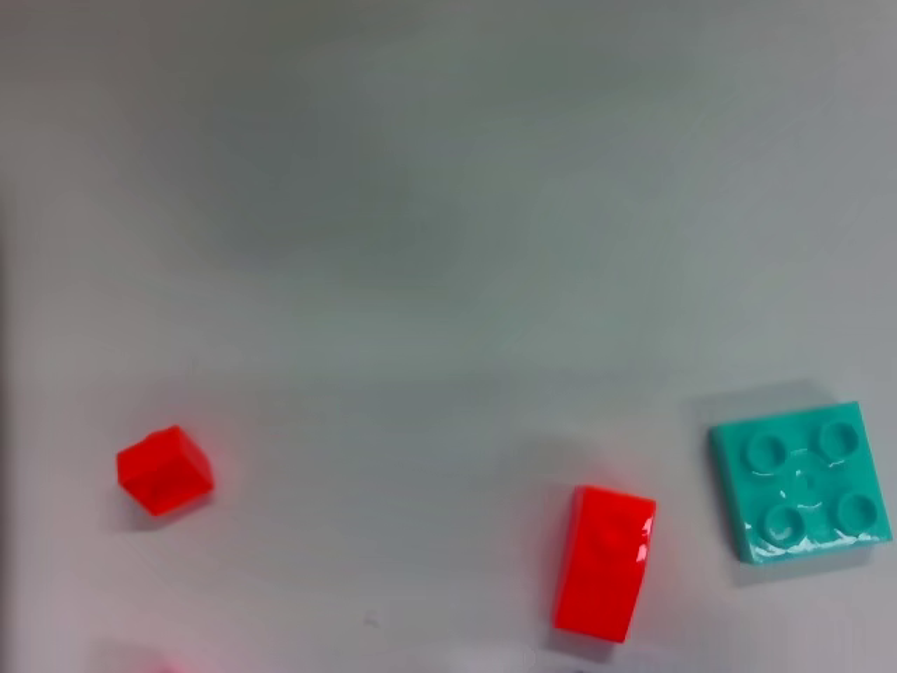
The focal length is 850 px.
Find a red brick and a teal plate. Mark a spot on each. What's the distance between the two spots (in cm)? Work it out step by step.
Red brick: pixel (604, 562), depth ≈ 18.2 cm
Teal plate: pixel (802, 480), depth ≈ 19.1 cm
Difference across the image ≈ 4.8 cm
Depth difference = 19.1 - 18.2 = 0.9 cm
Straight-line distance = sqrt(difference across the image^2 + depth difference^2) = sqrt(4.8^2 + 0.9^2) = 4.9 cm
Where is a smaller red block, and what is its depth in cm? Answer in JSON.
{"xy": [163, 468], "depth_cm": 19.2}
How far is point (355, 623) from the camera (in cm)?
19.9
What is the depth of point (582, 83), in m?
0.217
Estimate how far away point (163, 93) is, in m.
0.223
